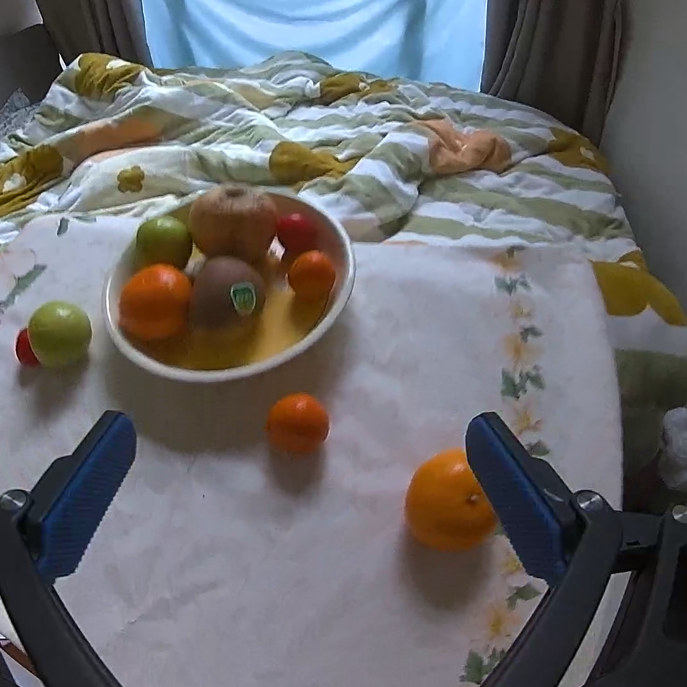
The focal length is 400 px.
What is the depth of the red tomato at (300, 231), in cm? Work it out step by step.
Real size ≈ 3.3 cm
Endpoints: (278, 239), (315, 227)
Size in the image = √((315 − 278)² + (239 − 227)²) = 39 px
Distance from the camera = focal length × real size / size in the image = 400 × 3.3 / 39 = 33.8 cm
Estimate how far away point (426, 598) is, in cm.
17.1
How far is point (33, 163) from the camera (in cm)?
83.8
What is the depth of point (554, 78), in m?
0.932
